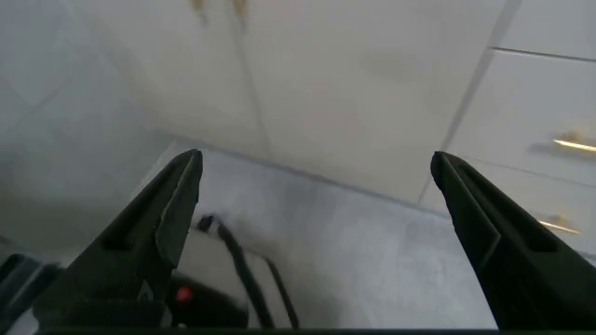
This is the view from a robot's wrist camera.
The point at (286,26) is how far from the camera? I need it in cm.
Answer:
43.8 cm
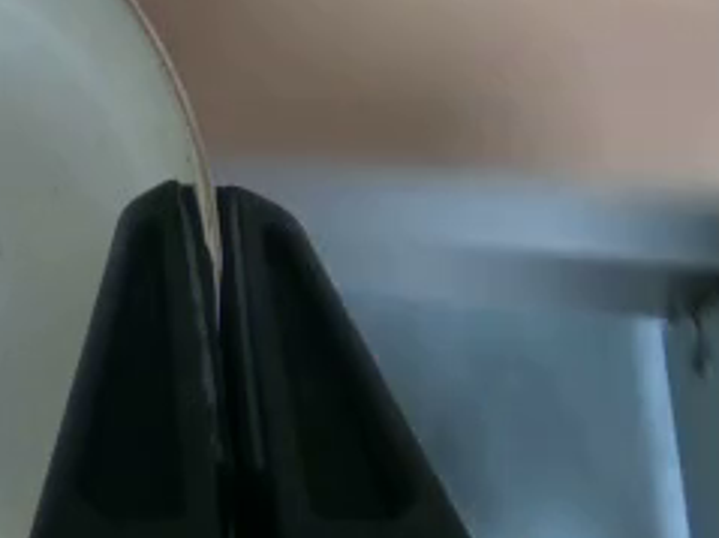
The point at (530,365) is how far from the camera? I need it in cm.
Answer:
94.0 cm
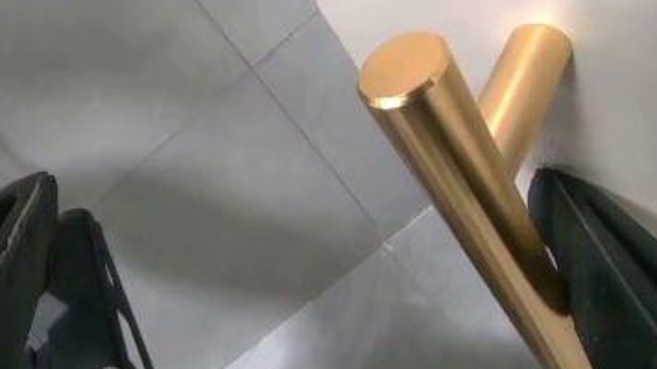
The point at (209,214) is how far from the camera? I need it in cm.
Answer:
78.5 cm
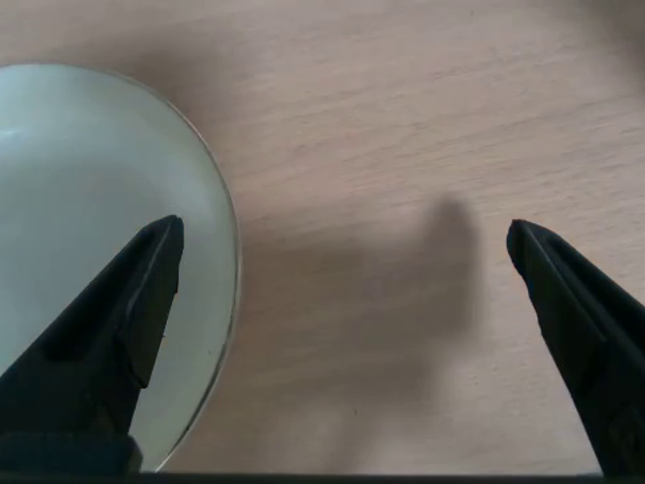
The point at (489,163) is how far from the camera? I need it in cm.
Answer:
17.3 cm
